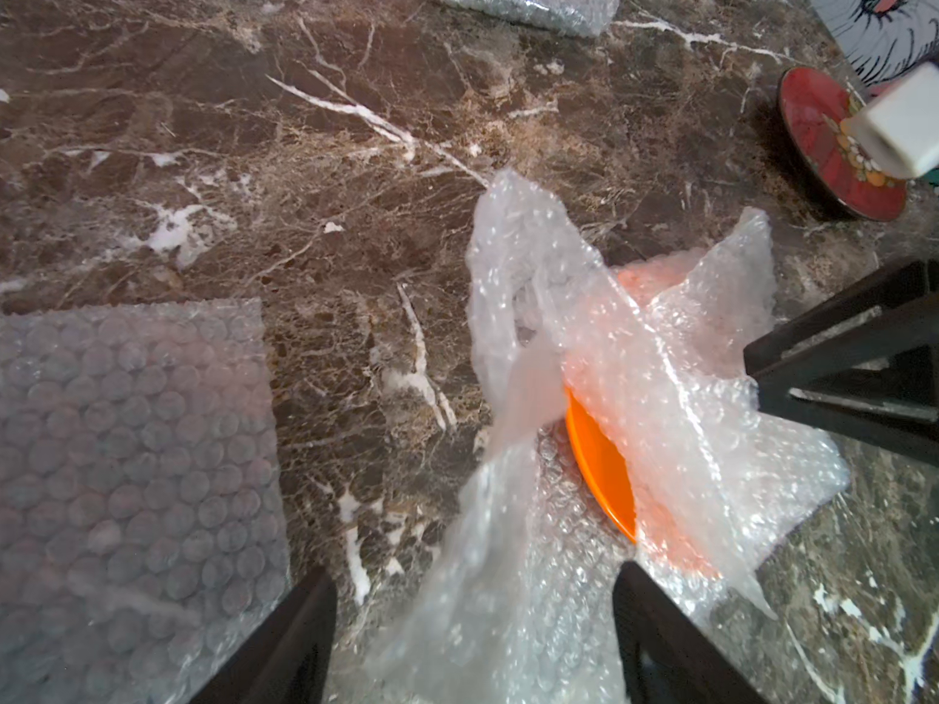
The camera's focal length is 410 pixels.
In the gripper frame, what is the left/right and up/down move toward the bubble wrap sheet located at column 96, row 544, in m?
0.126 m left, 0.027 m down

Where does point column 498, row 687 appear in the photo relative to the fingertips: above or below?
below

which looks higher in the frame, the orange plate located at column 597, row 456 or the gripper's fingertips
the orange plate located at column 597, row 456

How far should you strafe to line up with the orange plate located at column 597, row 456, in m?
0.058 m right

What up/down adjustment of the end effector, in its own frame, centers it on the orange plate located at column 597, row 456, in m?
0.039 m down

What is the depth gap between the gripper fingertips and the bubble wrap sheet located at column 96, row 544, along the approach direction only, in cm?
3.2 cm

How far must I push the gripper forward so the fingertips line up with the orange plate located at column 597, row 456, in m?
0.088 m

